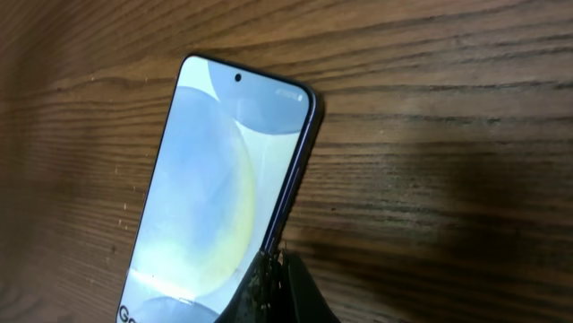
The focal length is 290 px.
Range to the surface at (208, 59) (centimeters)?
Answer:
~13.4 cm.
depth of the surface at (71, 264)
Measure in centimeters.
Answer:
~20.2 cm.
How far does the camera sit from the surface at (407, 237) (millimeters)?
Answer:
~97 mm.
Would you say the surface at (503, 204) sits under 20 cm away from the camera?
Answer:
Yes.
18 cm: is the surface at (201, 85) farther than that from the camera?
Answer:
No.
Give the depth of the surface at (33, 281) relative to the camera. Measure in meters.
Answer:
~0.230 m.
